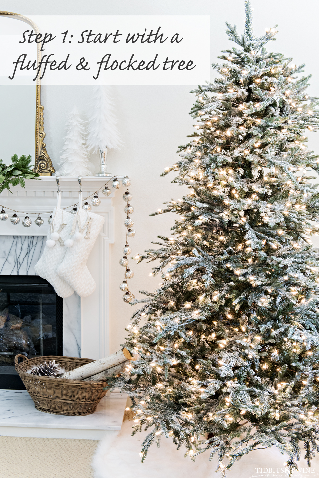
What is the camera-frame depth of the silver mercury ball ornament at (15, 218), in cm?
203.1
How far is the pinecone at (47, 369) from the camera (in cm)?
189.9
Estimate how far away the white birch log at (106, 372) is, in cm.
185.3
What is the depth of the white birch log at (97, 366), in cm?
184.2
